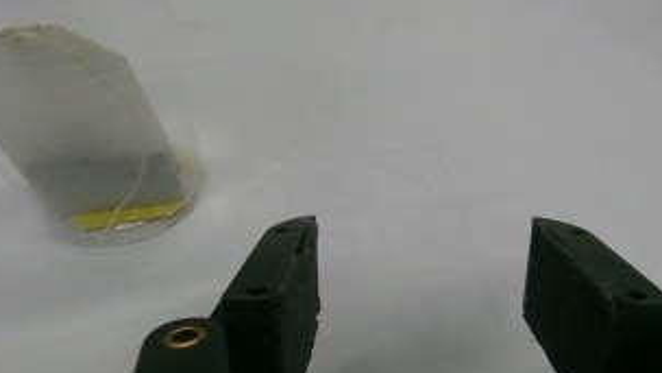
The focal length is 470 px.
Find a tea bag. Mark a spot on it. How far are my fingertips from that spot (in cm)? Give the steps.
Where the fingertips would meet: at (420, 254), depth ≈ 11.2 cm
Tea bag: at (51, 90), depth ≈ 10.6 cm
Ahead = object depth - fingertip depth = 10.6 - 11.2 = -0.6 cm
Right of the fingertips ≈ -8.4 cm
Down from the fingertips ≈ -3.7 cm
Straight-line distance = √(ahead² + right² + down²) = √((-0.6)² + (-8.4)² + (-3.7)²) = 9.2 cm
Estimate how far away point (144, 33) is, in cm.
21.2
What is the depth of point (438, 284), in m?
0.138
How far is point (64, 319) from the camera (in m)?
0.124
